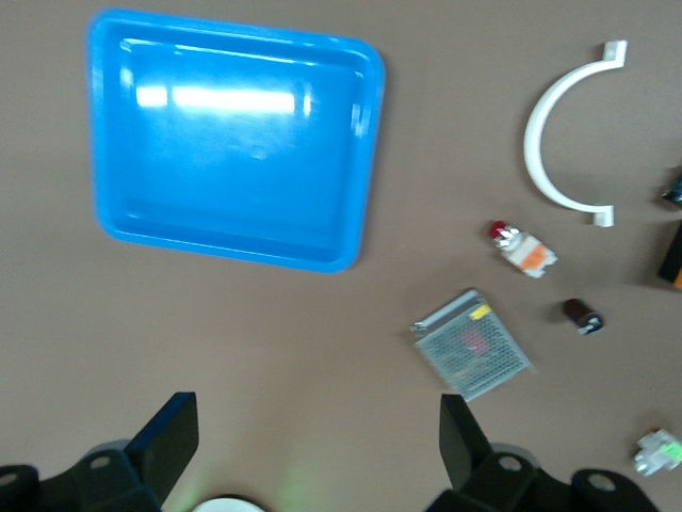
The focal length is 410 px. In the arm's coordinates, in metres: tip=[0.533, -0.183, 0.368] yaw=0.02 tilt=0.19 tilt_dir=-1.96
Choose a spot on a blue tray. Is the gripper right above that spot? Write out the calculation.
Blue tray: at (236, 130)
Going straight down, the gripper lands at: (357, 238)
Error right in the picture ≈ -0.145 m
Error up in the picture ≈ 0.129 m
Picture right, in the arm's axes = (cos(yaw), sin(yaw)) = (cos(0.02), sin(0.02)) = (1.000, 0.020)
Picture up, in the arm's axes = (-sin(yaw), cos(yaw)) = (-0.020, 1.000)
Move = error right × picture right + error up × picture up = -0.145 × (1.000, 0.020) + 0.129 × (-0.020, 1.000) = (-0.148, 0.126) m
Goal = tip + move = (0.533, -0.183) + (-0.148, 0.126) = (0.385, -0.057) m
Distance to move = √((-0.148)² + 0.126²) = 0.194 m
Lined up (within 0.02 m)? 0.194 ≥ 0.02, so no
